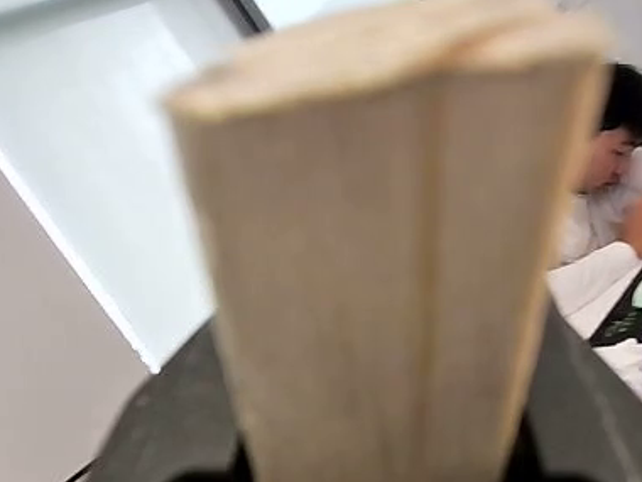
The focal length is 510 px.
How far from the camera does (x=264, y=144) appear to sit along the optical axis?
0.046 m

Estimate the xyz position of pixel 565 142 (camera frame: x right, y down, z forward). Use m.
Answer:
(0.023, -0.009, 0.045)

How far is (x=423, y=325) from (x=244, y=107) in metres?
0.028

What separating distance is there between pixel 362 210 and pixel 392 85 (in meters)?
0.012

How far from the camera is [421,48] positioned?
46 millimetres

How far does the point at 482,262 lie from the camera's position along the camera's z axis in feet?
0.166

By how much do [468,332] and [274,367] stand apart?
0.070ft

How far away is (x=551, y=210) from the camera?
1.90 inches

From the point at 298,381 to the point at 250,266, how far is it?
0.015 meters

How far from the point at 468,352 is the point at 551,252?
0.014m

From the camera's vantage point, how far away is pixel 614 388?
0.060 m

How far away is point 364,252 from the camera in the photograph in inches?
1.99

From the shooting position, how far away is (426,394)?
5.7cm

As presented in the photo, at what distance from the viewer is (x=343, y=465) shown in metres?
0.060

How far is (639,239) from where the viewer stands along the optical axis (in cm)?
94.1

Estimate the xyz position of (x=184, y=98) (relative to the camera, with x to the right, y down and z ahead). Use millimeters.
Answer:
(-12, -13, 47)

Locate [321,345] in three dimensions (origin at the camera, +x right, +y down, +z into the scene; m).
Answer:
(0.000, 0.011, 0.055)
